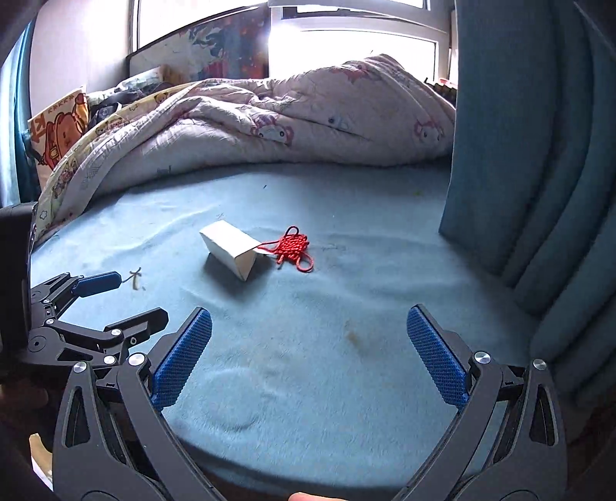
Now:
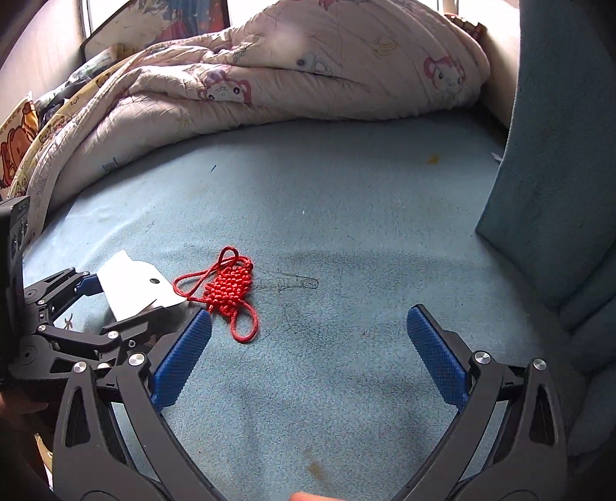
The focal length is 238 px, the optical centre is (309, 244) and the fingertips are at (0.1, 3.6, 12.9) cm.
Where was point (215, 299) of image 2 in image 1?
[286, 251]
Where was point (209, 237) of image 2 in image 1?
[272, 224]
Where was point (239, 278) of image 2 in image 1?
[300, 242]
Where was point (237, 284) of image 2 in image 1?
[299, 244]
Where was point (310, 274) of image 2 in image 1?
[340, 243]
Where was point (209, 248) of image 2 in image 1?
[273, 229]
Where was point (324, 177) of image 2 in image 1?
[345, 199]
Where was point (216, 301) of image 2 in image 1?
[286, 252]
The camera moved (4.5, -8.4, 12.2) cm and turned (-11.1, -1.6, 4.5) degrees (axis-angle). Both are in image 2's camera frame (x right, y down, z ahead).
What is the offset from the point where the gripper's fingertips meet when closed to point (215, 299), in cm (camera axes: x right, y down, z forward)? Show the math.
In image 1: (286, 251)
Lens distortion: small
With the camera's turn undone = (286, 251) rotated by (11.1, 1.6, -4.5) degrees = (291, 206)
Disparity in y = 206 - 299 = -93 px
Pixels from centre = 206 - 244 = -38 px
Depth = (focal length · move down - pixels from centre · move ahead) / disparity = (238 · (-8.4) - (-38) · 12.2) / (-93) = (-1999.2 - (-463.6)) / (-93) = -1535.6 / (-93) = 16.5 cm
Right of the camera ≈ -7.0 cm
Down from the camera ≈ 4.1 cm
From the fingertips = (right, down, depth) - fingertips = (-7.0, 4.1, 16.5) - (0.1, 3.6, 12.9) = (-7.1, 0.5, 3.6) cm
Between the fingers? no
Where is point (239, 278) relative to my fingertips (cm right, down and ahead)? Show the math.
In image 1: (300, 242)
Lens distortion: small
With the camera's turn undone = (300, 242) rotated by (11.1, 1.6, -4.5) degrees = (305, 196)
Disparity in y = 196 - 278 = -82 px
Pixels from centre = 196 - 244 = -48 px
Depth = (focal length · move down - pixels from centre · move ahead) / disparity = (238 · (-8.4) - (-48) · 12.2) / (-82) = (-1999.2 - (-585.6)) / (-82) = -1413.6 / (-82) = 17.2 cm
Right of the camera = (x - centre x) · depth / focal length = (239 - 309) · 17.2 / 238 = -5.1 cm
Down from the camera = (y - centre y) · depth / focal length = (278 - 244) · 17.2 / 238 = 2.5 cm
From the fingertips = (right, down, depth) - fingertips = (-5.1, 2.5, 17.2) - (0.1, 3.6, 12.9) = (-5.2, -1.1, 4.3) cm
Between the fingers? no
